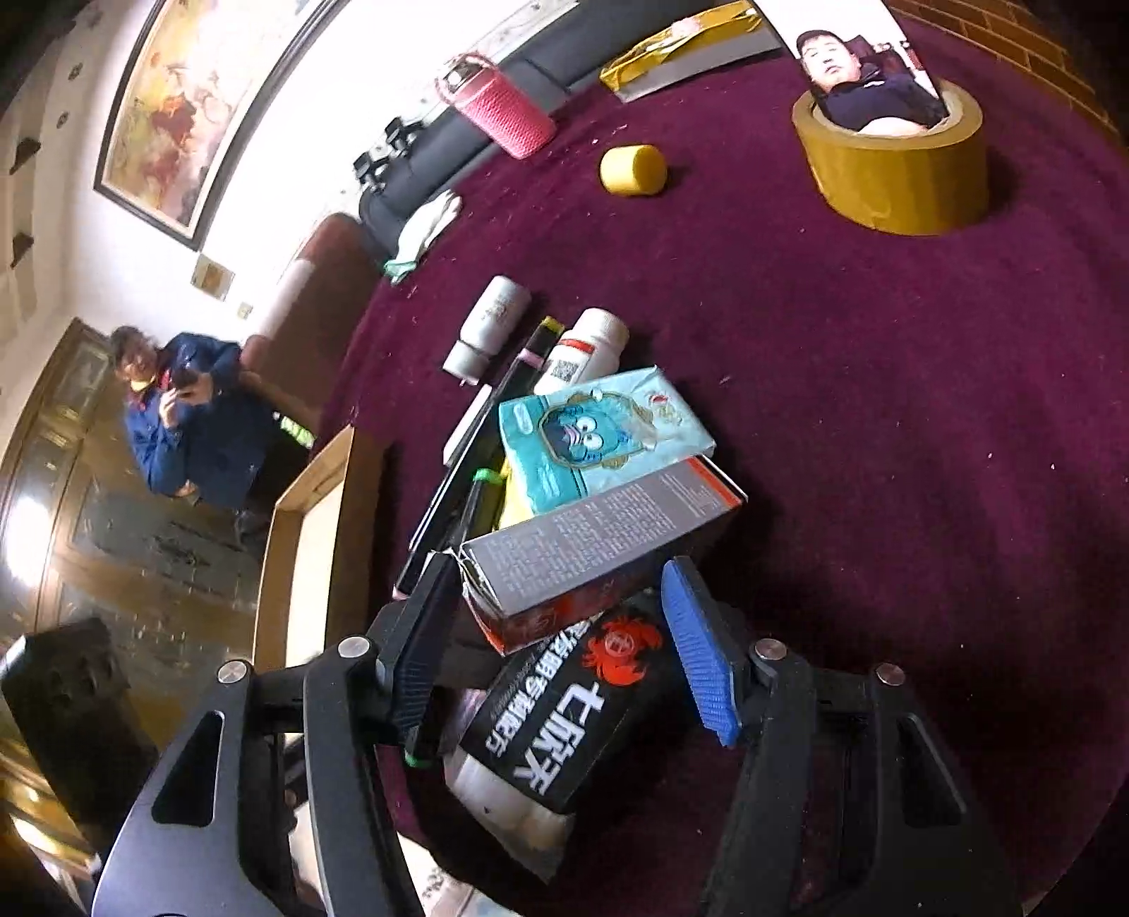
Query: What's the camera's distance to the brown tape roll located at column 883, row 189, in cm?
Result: 12.5
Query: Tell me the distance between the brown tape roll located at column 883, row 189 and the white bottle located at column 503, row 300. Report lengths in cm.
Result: 24.9
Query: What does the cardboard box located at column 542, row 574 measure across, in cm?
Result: 3.2
